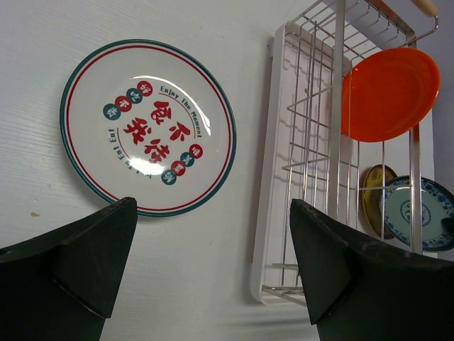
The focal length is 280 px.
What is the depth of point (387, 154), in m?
0.62
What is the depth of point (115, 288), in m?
0.12
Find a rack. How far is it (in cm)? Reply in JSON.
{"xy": [305, 84], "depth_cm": 47.9}
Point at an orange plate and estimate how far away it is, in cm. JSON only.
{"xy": [396, 82], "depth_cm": 41.1}
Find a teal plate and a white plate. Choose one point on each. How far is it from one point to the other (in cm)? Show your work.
Teal plate: pixel (437, 198), depth: about 51.5 cm
White plate: pixel (147, 123), depth: about 32.0 cm
Gap across the image: about 50.0 cm
Depth gap = 51.5 - 32.0 = 19.5 cm
Total distance = sqrt(gap across the image^2 + depth gap^2) = sqrt(50.0^2 + 19.5^2) = 53.7 cm
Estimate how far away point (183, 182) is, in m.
0.33
